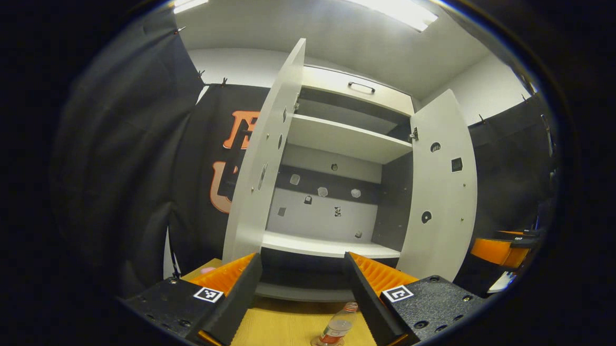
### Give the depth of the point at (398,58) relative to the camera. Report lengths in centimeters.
133.8 centimeters

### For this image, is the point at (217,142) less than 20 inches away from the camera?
No

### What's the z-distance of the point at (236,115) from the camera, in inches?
38.1 inches

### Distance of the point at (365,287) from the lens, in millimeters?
80 millimeters

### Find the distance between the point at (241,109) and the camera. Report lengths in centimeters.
98.3 centimeters

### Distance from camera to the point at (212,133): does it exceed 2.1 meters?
No

